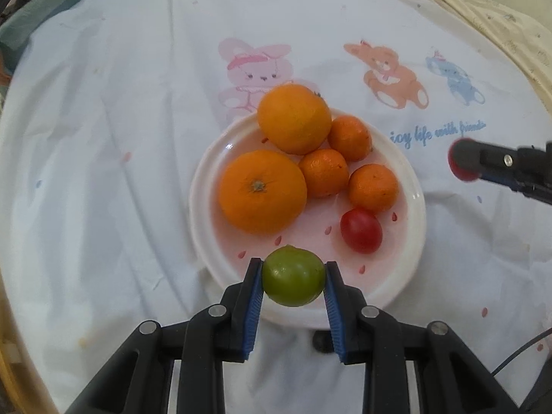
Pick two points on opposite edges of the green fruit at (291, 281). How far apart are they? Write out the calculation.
Actual size ~ 2.9 cm
Edges: (284, 305), (301, 249)
Apparent size = sqrt((301 - 284)**2 + (305 - 249)**2) = 59 px
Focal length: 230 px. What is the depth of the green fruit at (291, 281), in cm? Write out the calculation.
Depth = focal length * actual size / apparent size = 230 * 2.9 / 59 = 11.3 cm
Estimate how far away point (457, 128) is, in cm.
25.0
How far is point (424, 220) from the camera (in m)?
0.183
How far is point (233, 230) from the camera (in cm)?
17.7
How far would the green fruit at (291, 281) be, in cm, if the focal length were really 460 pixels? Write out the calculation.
Depth = focal length * actual size / apparent size = 460 * 2.9 / 59 = 22.6 cm
